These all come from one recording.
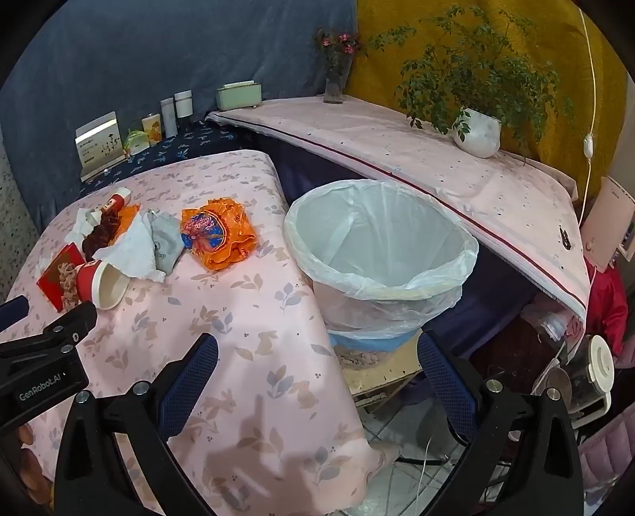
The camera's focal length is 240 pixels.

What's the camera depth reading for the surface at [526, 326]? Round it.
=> The camera is 20 inches from the surface at [526, 326].
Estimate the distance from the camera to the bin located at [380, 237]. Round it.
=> It's 18 inches away.
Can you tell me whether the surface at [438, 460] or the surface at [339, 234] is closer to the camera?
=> The surface at [339, 234], I think.
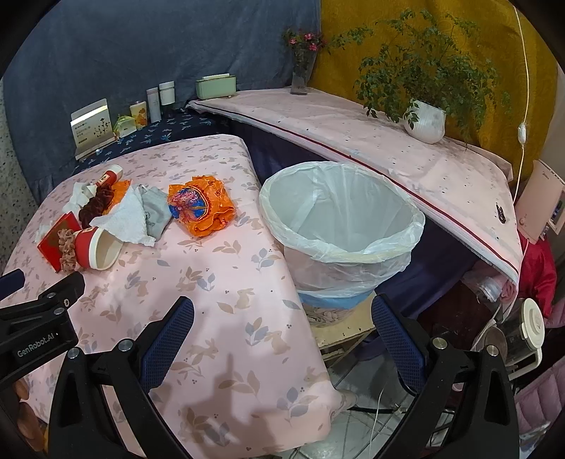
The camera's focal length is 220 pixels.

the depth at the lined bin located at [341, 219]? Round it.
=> It's 18 inches away.
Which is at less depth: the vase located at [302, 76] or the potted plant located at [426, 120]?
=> It's the potted plant.
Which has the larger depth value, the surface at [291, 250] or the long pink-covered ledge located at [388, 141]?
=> The more distant is the long pink-covered ledge located at [388, 141].
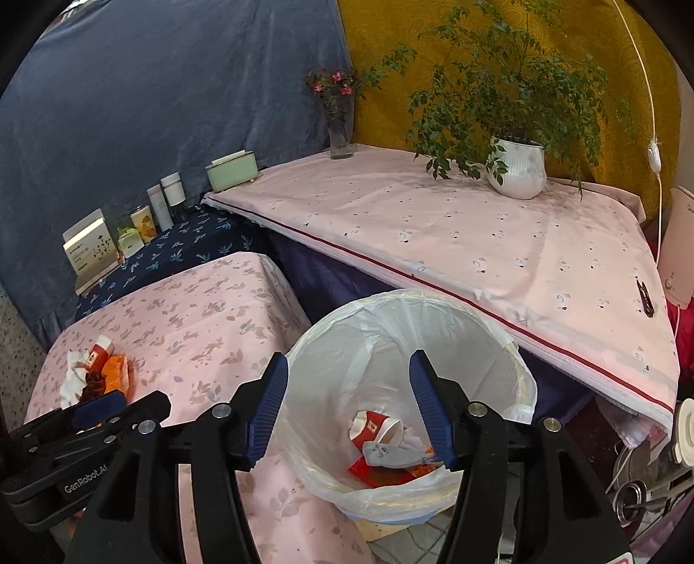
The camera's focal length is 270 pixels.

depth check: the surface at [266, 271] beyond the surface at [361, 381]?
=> Yes.
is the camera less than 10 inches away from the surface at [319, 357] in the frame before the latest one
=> Yes.
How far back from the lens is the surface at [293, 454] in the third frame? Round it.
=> Estimated at 7 inches.
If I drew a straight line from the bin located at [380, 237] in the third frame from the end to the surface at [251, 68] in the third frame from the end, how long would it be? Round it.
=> About 42 inches, straight-line.
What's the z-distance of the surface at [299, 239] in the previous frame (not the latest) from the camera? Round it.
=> Roughly 10 inches.
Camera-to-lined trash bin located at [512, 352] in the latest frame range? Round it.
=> 9 inches or so.
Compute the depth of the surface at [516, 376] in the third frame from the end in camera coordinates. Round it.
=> Its depth is about 16 inches.
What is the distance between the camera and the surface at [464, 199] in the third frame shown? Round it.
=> Looks like 21 inches.
